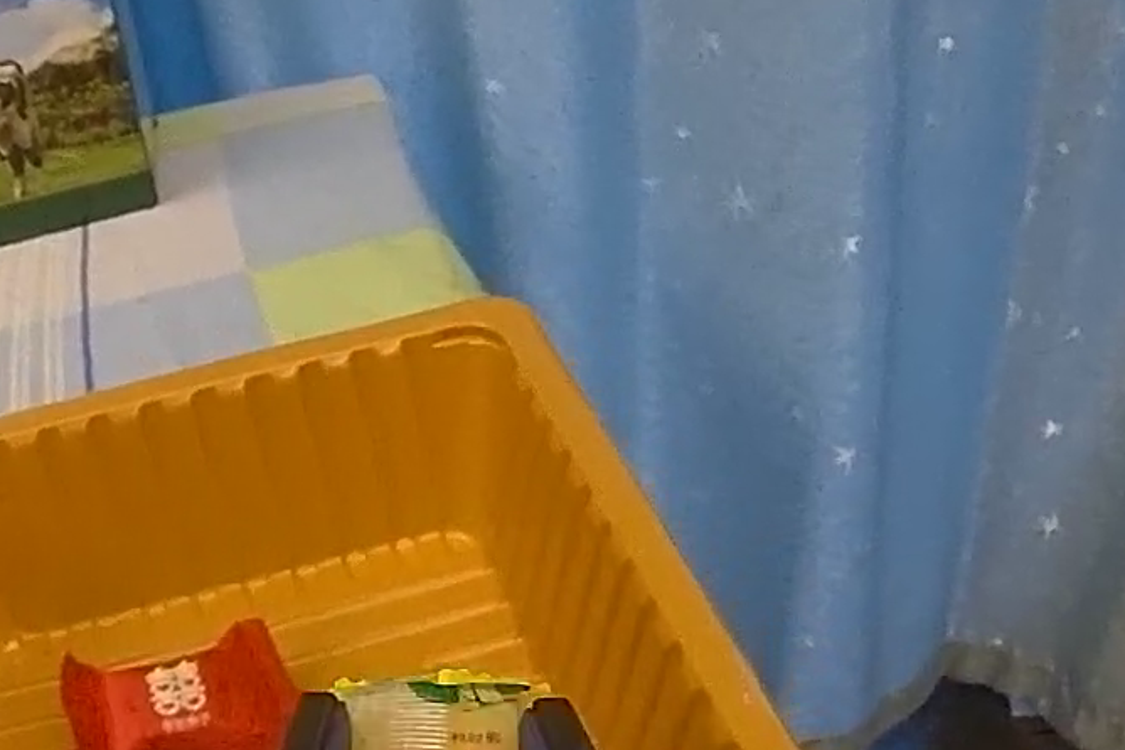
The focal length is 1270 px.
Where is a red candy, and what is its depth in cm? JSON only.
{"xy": [226, 701], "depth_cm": 31.8}
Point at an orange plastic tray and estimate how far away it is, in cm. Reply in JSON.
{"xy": [413, 496], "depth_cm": 38.9}
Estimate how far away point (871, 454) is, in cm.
91.6
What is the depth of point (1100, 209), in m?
0.839
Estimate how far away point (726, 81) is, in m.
0.758
